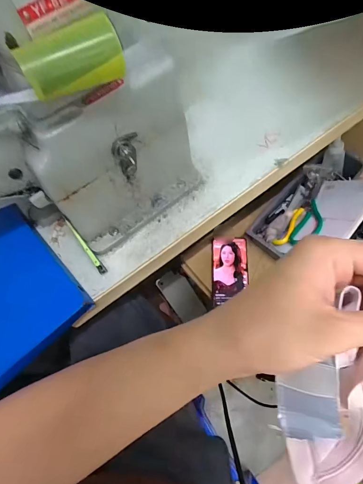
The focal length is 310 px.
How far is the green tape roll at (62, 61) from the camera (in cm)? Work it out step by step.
Opposite edges: (26, 80), (120, 41)
Physical size: about 7.8 cm
Size in the image = sqrt((120 - 26)^2 + (80 - 41)^2) = 102 px
Distance = focal length * physical size / size in the image = 310 * 7.8 / 102 = 23.7 cm
